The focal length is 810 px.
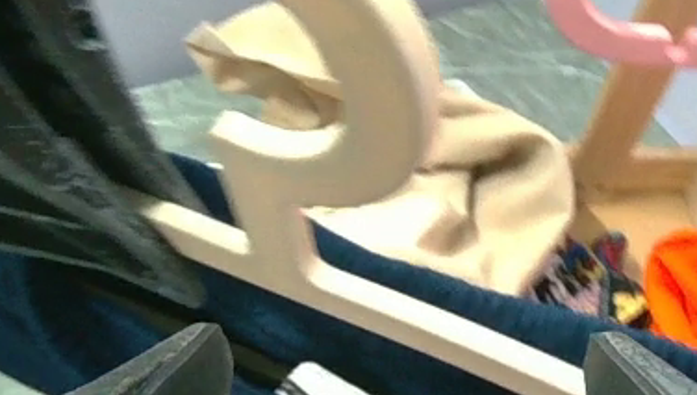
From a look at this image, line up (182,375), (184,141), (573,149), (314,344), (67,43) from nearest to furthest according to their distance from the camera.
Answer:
1. (182,375)
2. (67,43)
3. (314,344)
4. (573,149)
5. (184,141)

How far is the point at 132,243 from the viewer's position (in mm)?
217

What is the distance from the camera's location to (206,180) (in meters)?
0.244

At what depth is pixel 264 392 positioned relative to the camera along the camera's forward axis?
0.255m

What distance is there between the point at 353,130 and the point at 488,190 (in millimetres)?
484

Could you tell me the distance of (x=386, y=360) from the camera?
238 mm

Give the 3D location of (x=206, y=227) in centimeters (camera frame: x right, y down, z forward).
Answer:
(-3.6, 0.8, 21.4)

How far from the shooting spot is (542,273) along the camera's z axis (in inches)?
22.63

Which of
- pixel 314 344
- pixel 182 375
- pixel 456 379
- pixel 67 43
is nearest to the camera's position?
pixel 182 375

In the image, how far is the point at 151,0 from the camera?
2.531ft

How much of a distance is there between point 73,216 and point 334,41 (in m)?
0.114

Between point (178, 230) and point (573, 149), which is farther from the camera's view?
point (573, 149)

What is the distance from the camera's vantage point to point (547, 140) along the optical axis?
1.893ft

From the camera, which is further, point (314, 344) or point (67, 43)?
point (314, 344)

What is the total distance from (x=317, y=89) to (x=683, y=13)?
345 millimetres

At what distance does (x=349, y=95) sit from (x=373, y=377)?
13.4 cm

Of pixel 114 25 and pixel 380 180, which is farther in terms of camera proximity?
pixel 114 25

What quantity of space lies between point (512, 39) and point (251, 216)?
756 millimetres

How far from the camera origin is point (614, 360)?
12.0 centimetres

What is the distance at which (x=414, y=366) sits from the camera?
0.232 m

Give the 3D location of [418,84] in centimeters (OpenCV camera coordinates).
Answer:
(1.1, -1.7, 12.4)

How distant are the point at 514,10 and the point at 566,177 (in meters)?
0.418

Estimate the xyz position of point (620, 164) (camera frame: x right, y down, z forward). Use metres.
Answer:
(0.236, -0.029, 0.681)
